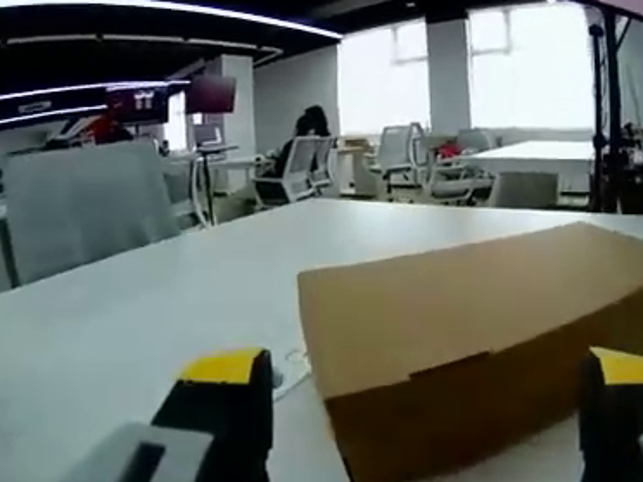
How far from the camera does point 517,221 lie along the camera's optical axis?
66.2 centimetres

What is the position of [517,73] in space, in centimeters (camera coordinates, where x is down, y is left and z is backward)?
(-214.3, -242.7, -378.8)

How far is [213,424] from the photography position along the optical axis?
3.10 inches

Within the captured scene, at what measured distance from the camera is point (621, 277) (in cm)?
18.9

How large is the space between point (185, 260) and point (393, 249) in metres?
0.39

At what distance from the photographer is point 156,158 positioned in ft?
2.83

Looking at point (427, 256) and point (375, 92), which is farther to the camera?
point (375, 92)

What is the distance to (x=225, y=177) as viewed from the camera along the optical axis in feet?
14.50

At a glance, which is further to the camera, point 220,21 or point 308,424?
point 220,21

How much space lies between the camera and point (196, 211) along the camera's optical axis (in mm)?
2471

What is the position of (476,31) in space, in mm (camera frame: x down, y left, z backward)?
(-2804, -1948, -3960)

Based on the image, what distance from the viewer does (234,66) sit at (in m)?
5.86

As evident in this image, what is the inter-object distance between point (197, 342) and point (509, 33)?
4993 mm

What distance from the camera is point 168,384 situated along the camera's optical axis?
30.6cm

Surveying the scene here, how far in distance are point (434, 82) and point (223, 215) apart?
3.26 m

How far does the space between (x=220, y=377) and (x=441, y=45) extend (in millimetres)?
5213

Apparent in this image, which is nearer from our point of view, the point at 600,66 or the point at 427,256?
the point at 427,256

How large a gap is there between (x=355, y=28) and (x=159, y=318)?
5.71 m

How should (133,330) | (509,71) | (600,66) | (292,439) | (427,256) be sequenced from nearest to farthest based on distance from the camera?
(292,439)
(427,256)
(133,330)
(600,66)
(509,71)

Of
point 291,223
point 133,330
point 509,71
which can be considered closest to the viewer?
point 133,330

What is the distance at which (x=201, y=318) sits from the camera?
0.43 m

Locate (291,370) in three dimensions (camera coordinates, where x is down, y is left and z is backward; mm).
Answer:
(118, 32, -320)

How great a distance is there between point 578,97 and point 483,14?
1.73m
